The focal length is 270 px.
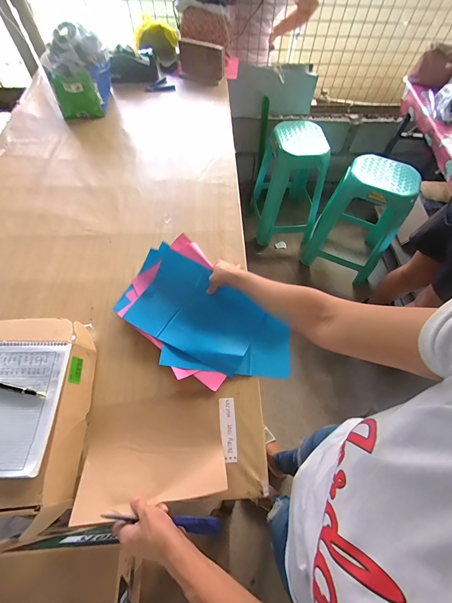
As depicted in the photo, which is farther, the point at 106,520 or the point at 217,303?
the point at 217,303

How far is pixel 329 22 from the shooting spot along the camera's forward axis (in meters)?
1.445

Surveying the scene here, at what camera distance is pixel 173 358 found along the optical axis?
0.589m

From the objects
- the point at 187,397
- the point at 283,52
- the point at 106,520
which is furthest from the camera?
the point at 283,52

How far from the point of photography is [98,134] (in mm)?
1076

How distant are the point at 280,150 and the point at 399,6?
864 mm

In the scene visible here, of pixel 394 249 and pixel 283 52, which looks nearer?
pixel 283 52

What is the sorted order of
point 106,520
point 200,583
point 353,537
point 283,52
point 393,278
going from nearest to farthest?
point 353,537
point 200,583
point 106,520
point 393,278
point 283,52

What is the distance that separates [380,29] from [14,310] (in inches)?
85.43

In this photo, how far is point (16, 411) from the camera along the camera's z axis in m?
0.470

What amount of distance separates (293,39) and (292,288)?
185.8 cm

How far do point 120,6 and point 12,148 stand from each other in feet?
3.406

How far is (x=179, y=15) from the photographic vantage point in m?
1.383

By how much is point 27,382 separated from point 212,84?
142.2cm

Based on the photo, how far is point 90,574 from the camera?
0.776 metres

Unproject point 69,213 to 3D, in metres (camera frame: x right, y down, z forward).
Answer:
(-0.469, -0.264, 0.822)

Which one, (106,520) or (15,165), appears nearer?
(106,520)

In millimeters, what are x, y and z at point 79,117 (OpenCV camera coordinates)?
(-587, -738, 1097)

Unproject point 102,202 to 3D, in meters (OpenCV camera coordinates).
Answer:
(-0.384, -0.308, 0.852)

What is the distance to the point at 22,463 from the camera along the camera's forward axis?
16.95 inches

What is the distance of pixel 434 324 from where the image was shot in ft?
0.798

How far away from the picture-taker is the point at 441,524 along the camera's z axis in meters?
0.178

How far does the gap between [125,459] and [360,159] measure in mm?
1711
